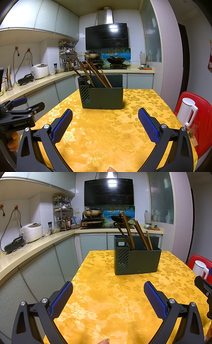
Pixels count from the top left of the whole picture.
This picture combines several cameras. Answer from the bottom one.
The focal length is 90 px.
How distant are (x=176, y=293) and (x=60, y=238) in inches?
37.95

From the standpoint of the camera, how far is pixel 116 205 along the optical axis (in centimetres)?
138.4

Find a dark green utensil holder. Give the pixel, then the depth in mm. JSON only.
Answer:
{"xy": [138, 261], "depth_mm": 354}

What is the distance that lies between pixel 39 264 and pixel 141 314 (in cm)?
69.1

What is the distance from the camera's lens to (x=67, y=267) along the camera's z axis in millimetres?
990

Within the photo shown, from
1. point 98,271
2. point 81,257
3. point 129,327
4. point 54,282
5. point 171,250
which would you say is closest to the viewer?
point 129,327

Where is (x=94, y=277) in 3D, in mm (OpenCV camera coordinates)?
(-48, 85, 374)

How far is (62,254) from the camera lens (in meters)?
0.87

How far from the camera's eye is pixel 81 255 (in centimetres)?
124.6

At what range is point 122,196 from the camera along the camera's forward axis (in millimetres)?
1193

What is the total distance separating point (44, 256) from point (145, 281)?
0.71 metres

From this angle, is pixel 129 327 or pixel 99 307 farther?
pixel 99 307

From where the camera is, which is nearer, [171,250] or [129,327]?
[129,327]

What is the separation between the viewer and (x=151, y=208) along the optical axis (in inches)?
50.26

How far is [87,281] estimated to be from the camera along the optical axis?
1.148 feet

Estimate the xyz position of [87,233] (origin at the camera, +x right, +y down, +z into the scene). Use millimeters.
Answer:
(-230, -308, 1102)

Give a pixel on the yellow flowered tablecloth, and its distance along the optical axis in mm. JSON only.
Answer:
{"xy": [108, 306], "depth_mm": 239}

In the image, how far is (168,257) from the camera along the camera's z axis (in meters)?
0.52

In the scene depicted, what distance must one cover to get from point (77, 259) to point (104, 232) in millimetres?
556
